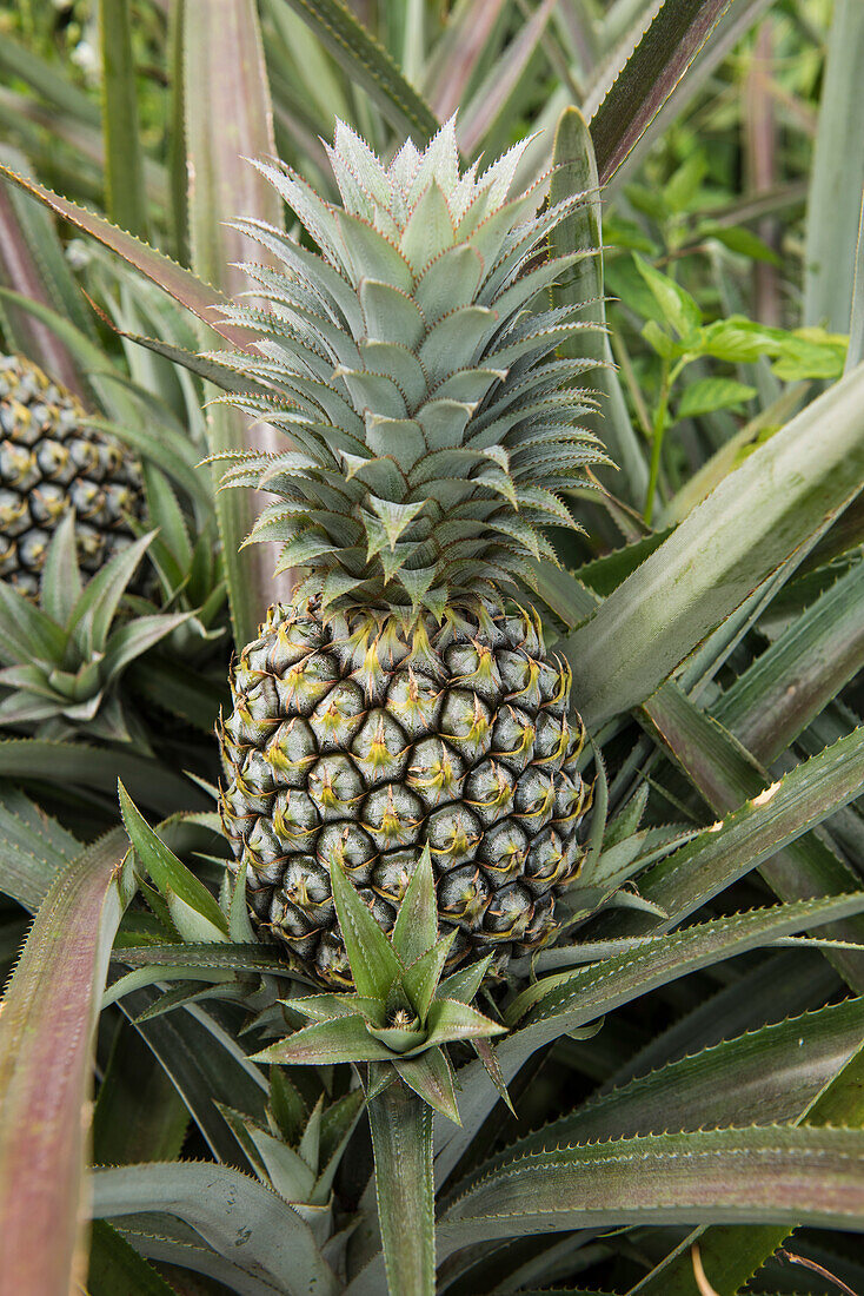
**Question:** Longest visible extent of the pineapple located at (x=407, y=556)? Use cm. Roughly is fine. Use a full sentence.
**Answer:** Along its longest axis, the pineapple located at (x=407, y=556) measures 27 cm.

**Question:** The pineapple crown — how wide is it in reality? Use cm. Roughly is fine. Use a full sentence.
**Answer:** From the image, the width of the pineapple crown is estimated at 12 cm.

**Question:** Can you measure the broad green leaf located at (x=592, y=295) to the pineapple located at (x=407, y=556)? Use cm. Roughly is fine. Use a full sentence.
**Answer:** A straight line from the broad green leaf located at (x=592, y=295) to the pineapple located at (x=407, y=556) would be 14 cm long.

